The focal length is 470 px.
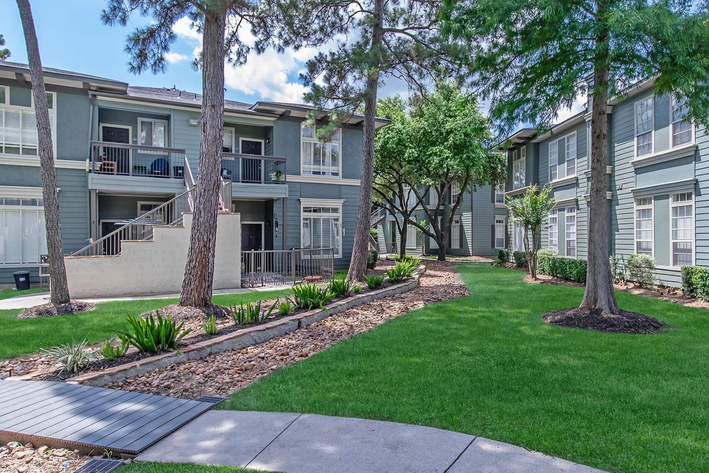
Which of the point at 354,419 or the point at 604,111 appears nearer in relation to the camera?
the point at 354,419

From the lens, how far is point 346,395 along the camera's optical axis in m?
4.63

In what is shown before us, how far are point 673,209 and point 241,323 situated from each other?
11.9 metres

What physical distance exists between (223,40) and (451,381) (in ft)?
24.5

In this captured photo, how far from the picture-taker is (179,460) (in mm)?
3469

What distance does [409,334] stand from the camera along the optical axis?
7.29m

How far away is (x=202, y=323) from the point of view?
7.63 metres

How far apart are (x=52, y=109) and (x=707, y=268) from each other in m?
19.4

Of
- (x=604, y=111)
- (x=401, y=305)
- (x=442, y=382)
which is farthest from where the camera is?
(x=401, y=305)

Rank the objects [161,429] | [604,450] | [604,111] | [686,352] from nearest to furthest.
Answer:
1. [604,450]
2. [161,429]
3. [686,352]
4. [604,111]

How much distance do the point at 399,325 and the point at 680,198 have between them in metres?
9.44

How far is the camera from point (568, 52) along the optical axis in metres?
7.60

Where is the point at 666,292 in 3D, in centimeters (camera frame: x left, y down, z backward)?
(-859, 152, -1224)

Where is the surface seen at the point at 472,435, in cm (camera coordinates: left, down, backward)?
(-93, 156, -363)

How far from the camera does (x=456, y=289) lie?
499 inches

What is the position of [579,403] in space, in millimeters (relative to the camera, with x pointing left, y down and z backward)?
(-2092, 1546, -4210)

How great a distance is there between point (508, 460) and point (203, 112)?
788cm

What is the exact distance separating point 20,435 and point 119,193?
14711mm

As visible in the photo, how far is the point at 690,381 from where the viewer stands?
481 centimetres

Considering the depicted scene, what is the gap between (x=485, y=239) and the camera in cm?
3210

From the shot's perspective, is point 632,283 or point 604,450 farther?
point 632,283

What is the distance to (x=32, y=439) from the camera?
12.8 feet

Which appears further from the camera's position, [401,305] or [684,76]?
[401,305]
